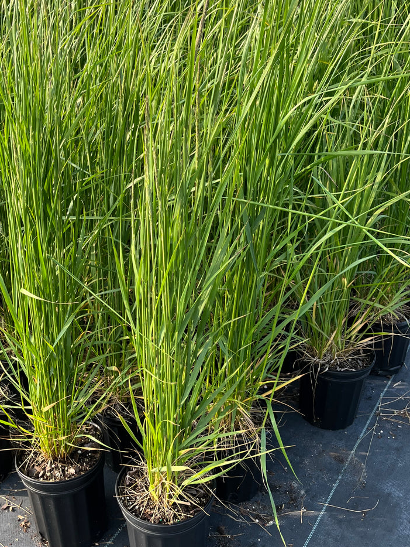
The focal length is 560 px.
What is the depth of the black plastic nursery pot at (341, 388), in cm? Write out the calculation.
Opposite edges: (306, 419), (373, 353)
True span ≈ 28.5 cm
Span in the image = √((373 - 306)² + (419 - 353)²) = 94 px
Depth = focal length · true span / span in the image = 560 · 28.5 / 94 = 169.8 cm
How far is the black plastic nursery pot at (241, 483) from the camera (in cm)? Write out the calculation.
Opposite edges: (217, 496), (260, 466)
True span ≈ 13.4 cm
Span in the image = √((260 - 217)² + (496 - 466)²) = 52 px
Depth = focal length · true span / span in the image = 560 · 13.4 / 52 = 144.3 cm
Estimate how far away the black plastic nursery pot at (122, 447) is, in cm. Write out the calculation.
Opposite edges: (110, 415), (117, 472)
True span ≈ 16.1 cm
Span in the image = √((117 - 110)² + (472 - 415)²) = 57 px
Depth = focal length · true span / span in the image = 560 · 16.1 / 57 = 158.2 cm
